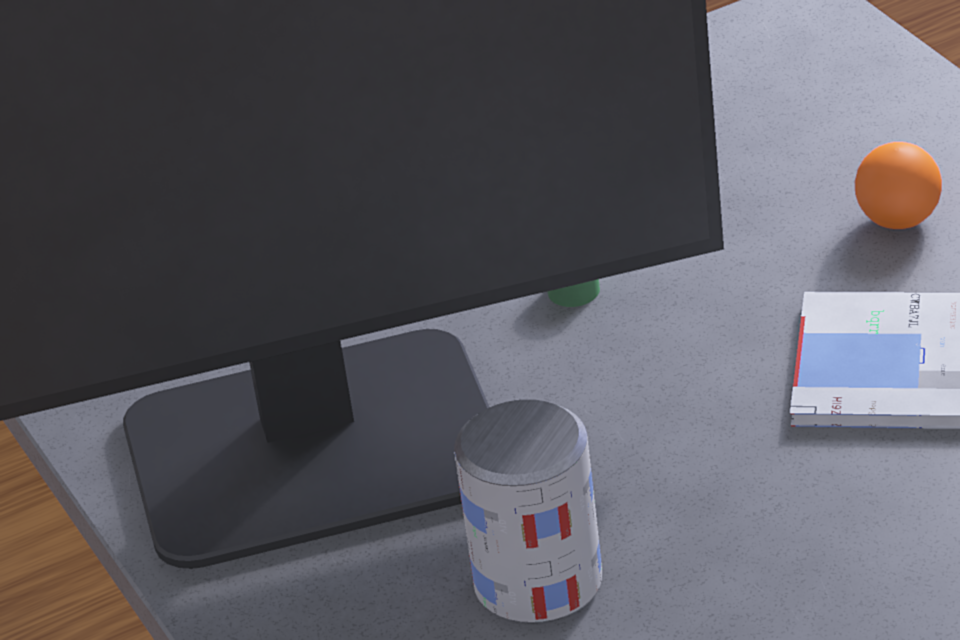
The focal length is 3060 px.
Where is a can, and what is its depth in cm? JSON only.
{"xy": [529, 510], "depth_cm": 167.9}
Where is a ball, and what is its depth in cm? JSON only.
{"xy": [898, 185], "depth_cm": 196.3}
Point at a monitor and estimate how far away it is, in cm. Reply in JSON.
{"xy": [322, 227], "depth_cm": 178.4}
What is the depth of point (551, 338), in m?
1.95
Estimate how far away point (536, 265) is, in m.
1.84
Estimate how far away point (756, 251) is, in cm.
199.8
